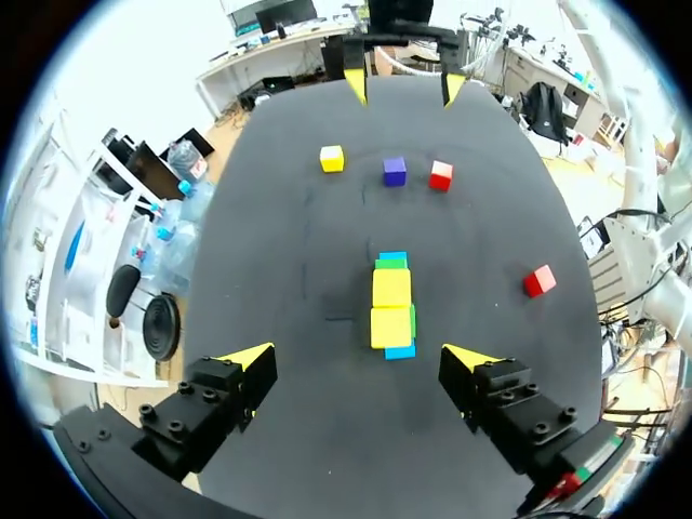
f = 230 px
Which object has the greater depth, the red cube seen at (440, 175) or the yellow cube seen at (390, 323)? the red cube
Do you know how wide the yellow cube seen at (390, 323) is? 3cm
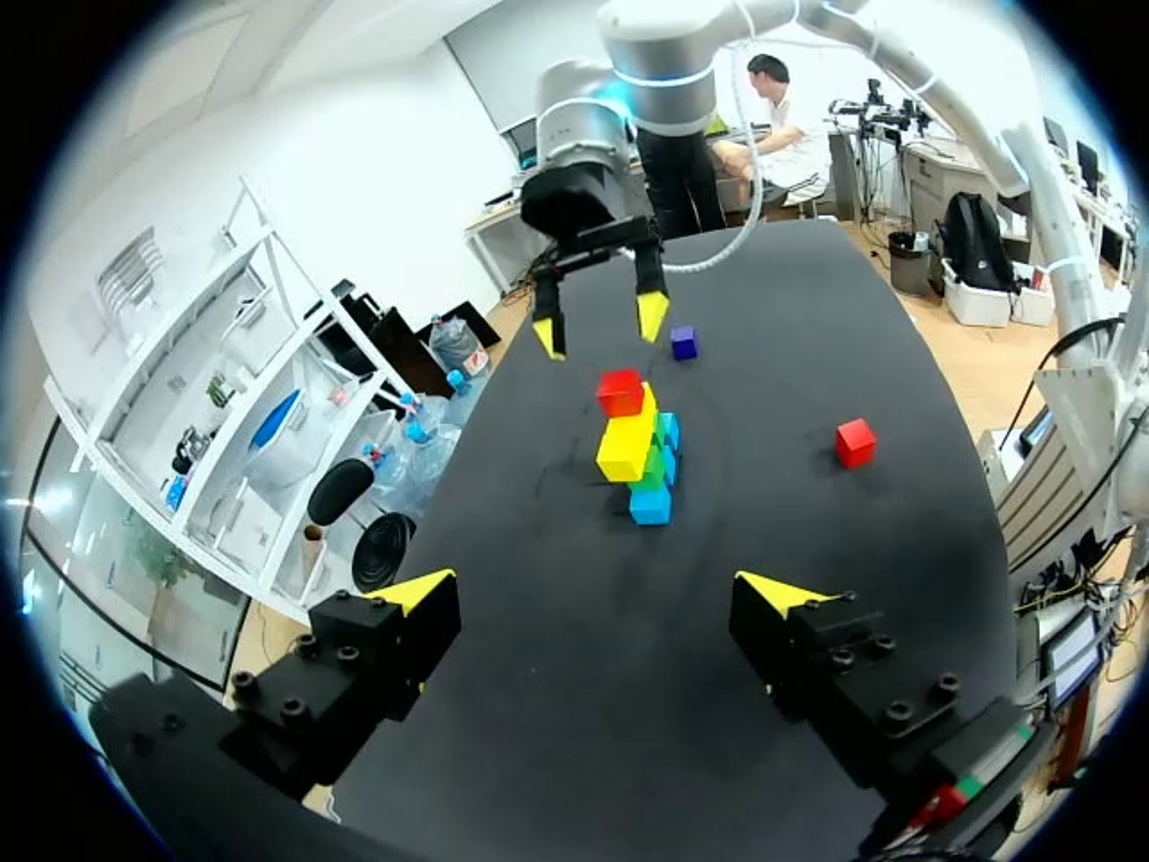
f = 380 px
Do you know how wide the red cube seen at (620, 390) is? 4cm
